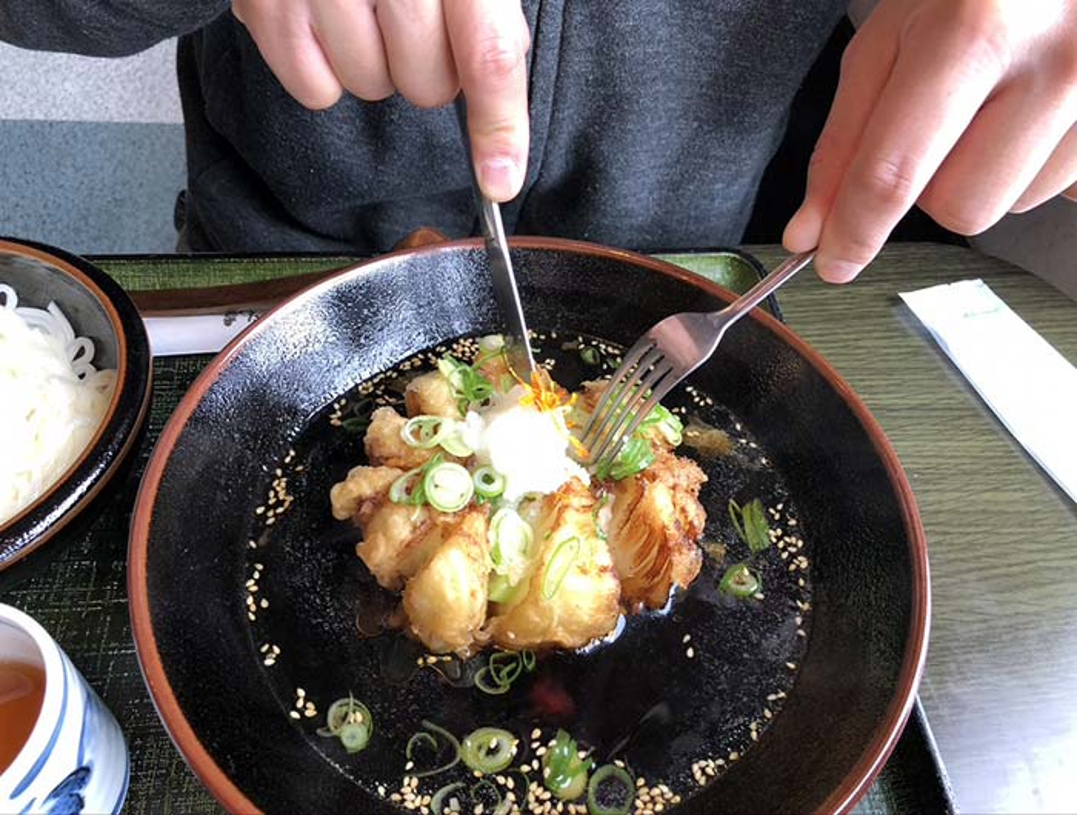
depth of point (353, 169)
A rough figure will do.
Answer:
About 0.45m from the camera.
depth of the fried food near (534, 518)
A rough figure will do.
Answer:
About 0.36m from the camera.
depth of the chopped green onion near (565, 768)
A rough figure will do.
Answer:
About 0.32m from the camera.
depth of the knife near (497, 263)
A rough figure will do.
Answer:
About 0.37m from the camera.
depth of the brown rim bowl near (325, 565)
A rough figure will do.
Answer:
About 0.36m from the camera.
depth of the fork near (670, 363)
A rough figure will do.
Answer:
About 0.37m from the camera.
